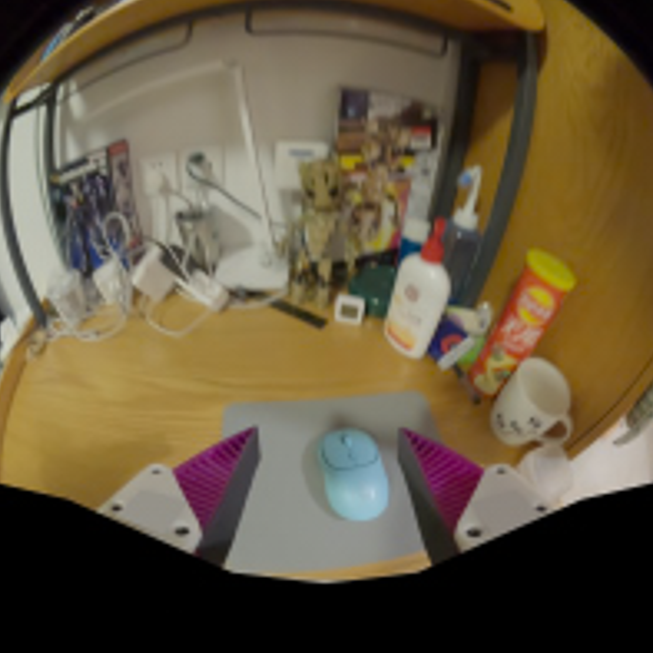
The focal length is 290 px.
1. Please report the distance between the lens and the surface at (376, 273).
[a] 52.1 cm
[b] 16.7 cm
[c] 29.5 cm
[a]
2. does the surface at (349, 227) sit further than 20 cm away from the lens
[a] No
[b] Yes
[b]
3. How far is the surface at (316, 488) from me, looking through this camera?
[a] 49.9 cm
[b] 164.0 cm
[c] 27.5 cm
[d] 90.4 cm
[c]
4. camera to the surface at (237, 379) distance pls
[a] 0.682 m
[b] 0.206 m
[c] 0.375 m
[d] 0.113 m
[c]
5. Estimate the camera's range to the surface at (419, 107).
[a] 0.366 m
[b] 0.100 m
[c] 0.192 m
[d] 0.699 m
[a]
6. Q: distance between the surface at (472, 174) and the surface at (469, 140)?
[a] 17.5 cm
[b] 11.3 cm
[a]
